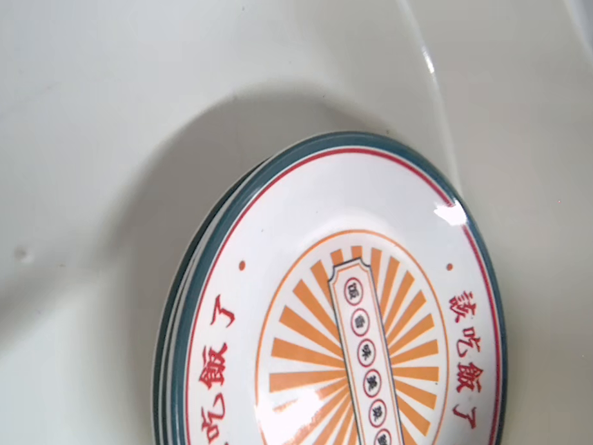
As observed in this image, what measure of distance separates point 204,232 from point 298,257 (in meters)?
0.044

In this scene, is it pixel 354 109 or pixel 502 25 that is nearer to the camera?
pixel 502 25

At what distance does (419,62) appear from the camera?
19.6cm

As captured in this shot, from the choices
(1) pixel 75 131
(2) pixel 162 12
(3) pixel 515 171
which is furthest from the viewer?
(3) pixel 515 171

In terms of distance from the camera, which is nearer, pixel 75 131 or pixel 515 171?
pixel 75 131

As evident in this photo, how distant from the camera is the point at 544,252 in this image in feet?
0.748

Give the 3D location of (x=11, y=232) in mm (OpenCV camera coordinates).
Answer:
(-89, 3, 122)

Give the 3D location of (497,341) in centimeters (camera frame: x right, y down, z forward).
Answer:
(9.8, 5.7, 23.9)

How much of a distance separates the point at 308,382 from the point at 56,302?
9.9cm

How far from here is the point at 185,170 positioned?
6.44 inches

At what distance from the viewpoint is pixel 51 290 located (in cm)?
12.9

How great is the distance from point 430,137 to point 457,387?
0.114 m

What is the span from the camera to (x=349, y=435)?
0.183 meters

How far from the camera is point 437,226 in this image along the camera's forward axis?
8.75 inches

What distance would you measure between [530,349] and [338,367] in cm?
11.4

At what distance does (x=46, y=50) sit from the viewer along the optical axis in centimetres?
13.2

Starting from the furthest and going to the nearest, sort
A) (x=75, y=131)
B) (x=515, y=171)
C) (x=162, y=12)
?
(x=515, y=171), (x=162, y=12), (x=75, y=131)

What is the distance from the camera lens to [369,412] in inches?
7.54

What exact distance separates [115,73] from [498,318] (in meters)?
0.210

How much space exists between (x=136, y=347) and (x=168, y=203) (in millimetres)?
51

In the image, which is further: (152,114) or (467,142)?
(467,142)

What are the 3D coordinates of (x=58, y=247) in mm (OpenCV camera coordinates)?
(-78, 8, 131)

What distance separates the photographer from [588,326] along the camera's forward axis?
0.224m
